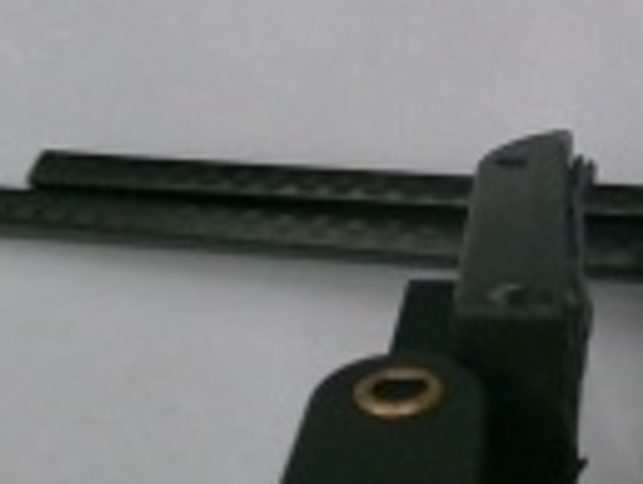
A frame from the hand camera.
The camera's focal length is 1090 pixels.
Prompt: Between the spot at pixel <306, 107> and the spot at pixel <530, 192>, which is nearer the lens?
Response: The closer one is the spot at pixel <530, 192>.

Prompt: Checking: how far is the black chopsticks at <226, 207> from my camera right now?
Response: The camera is 6.1 in from the black chopsticks at <226, 207>.

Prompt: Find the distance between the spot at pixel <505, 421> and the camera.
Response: Roughly 2.9 in.

